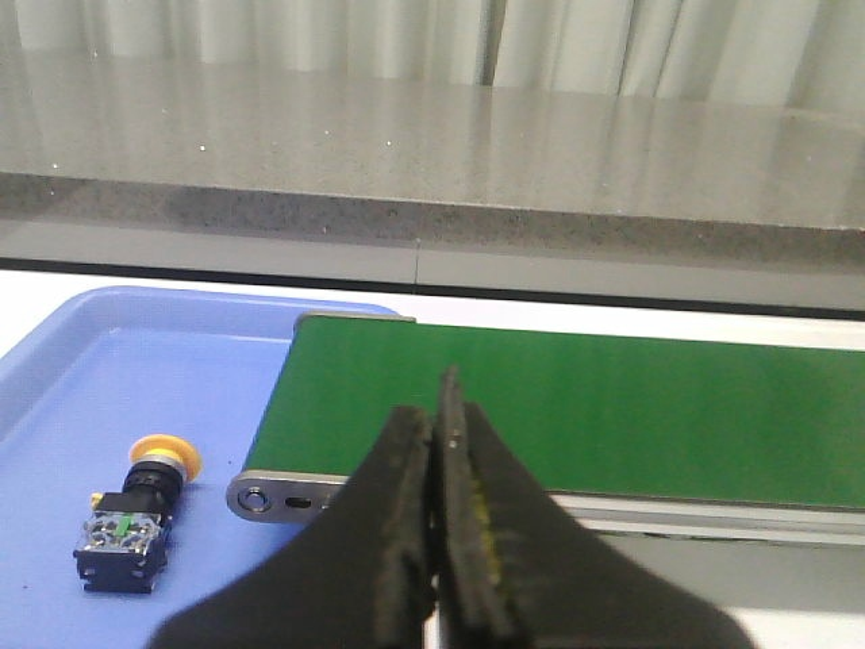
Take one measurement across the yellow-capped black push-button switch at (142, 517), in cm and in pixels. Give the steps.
True size ≈ 4.4 cm
Edge pixels: (90, 499), (171, 527)
Size in pixels = sqrt((171 - 90)^2 + (527 - 499)^2) = 86 px
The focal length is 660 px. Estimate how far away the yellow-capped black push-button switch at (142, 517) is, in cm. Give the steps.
Distance from the camera = focal length * true size / size in pixels = 660 * 4.4 / 86 = 33.8 cm
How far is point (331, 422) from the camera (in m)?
0.35
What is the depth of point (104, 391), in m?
0.46
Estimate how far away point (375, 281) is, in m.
0.62
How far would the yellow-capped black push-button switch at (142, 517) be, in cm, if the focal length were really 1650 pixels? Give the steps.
Distance from the camera = focal length * true size / size in pixels = 1650 * 4.4 / 86 = 84.4 cm
